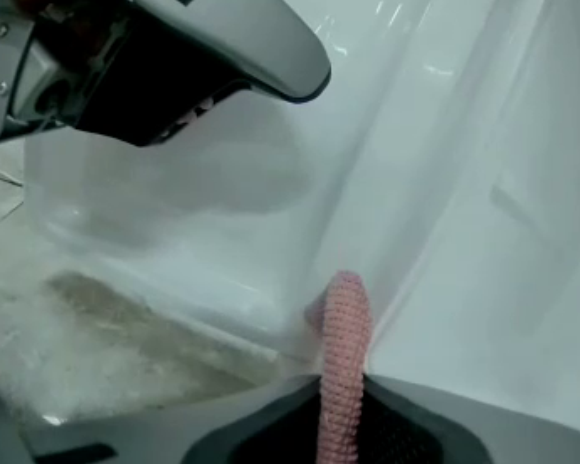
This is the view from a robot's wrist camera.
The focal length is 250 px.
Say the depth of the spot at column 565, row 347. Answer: I'd say 123 mm.
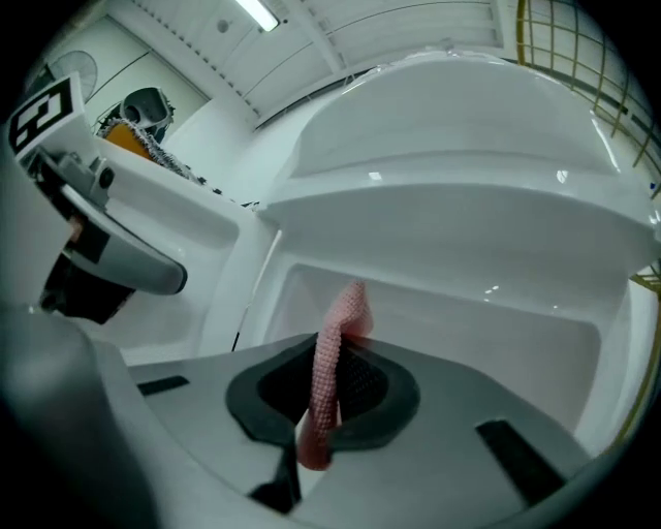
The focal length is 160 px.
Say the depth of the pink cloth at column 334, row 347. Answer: I'd say 83 mm.
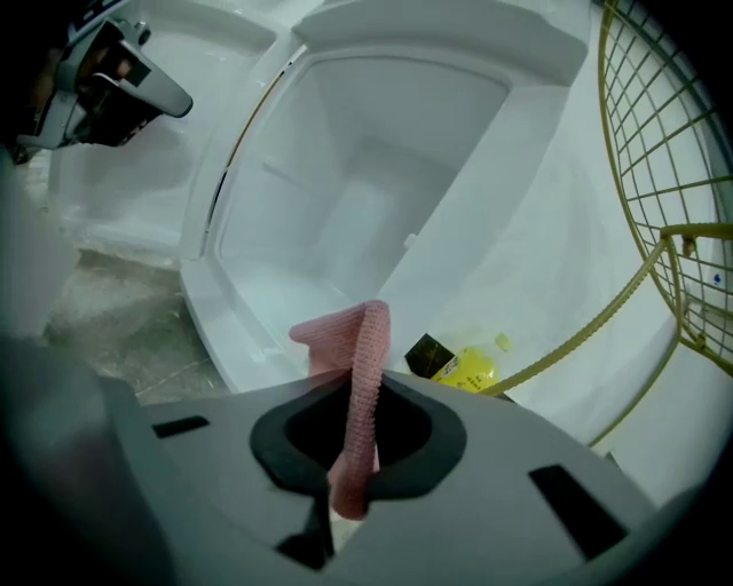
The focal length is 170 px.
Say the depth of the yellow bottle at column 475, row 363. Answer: I'd say 231 mm.
